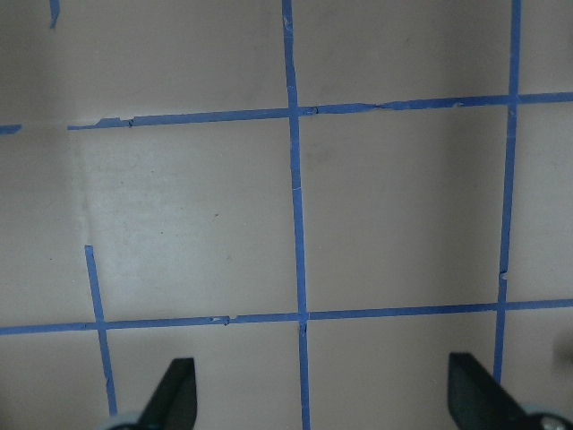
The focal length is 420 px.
- What is the distance between the camera and the point at (82, 310)?
[A] 760 mm
[B] 506 mm
[C] 1713 mm
[D] 1141 mm
- [B] 506 mm
- How long would a straight line from the point at (82, 310) to the point at (342, 361) be?
[A] 513 mm
[B] 324 mm
- [B] 324 mm
- For this image, determine the depth of the point at (119, 308).
[A] 239 mm
[B] 505 mm
- [B] 505 mm
- Calculate the distance from the point at (192, 196) to the point at (119, 308).
[A] 109 mm
[B] 168 mm
[C] 71 mm
- [B] 168 mm
- Could you estimate how far the point at (322, 46) is from the camera?
[A] 290 mm
[B] 441 mm
- [B] 441 mm
- Of the point at (342, 361) and the point at (149, 59), which lies nearer to the camera?
[A] the point at (149, 59)
[B] the point at (342, 361)
- [A] the point at (149, 59)
- Give me the depth of the point at (154, 267).
[A] 494 mm
[B] 884 mm
[C] 276 mm
[D] 1584 mm
- [A] 494 mm
- What is the depth value of the point at (192, 196)?
[A] 224 mm
[B] 106 mm
[C] 476 mm
- [C] 476 mm
